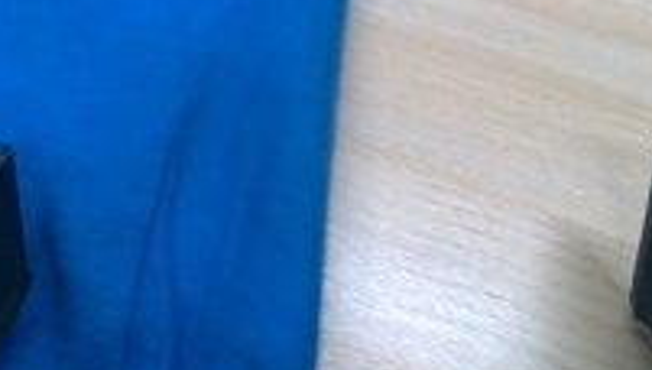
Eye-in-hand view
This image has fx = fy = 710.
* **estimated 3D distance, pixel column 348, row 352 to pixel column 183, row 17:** 55 mm
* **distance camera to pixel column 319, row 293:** 96 mm
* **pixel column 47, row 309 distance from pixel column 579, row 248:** 76 mm
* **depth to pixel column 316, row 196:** 99 mm
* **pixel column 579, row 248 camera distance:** 110 mm
